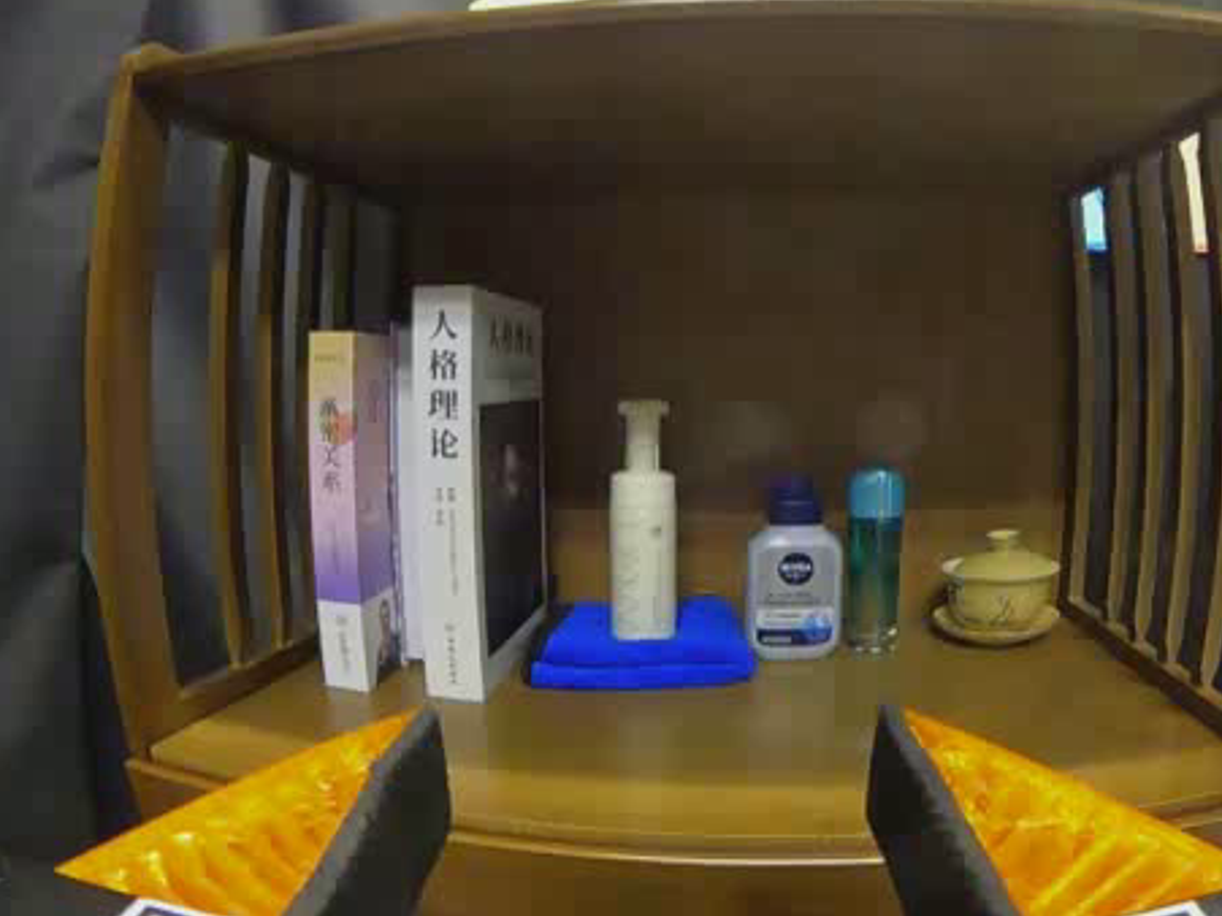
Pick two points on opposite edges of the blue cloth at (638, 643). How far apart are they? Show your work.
Real size ≈ 12.4 cm
Edge pixels: (541, 650), (743, 637)
Apparent size = √((743 - 541)² + (650 - 637)²) = 202 px
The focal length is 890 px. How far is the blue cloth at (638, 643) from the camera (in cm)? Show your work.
Depth = focal length · real size / apparent size = 890 · 12.4 / 202 = 54.6 cm
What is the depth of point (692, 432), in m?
0.679
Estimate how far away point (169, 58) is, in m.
0.352
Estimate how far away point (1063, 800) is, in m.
0.106
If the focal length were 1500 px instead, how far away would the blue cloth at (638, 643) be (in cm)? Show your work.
Depth = focal length · real size / apparent size = 1500 · 12.4 / 202 = 92.1 cm
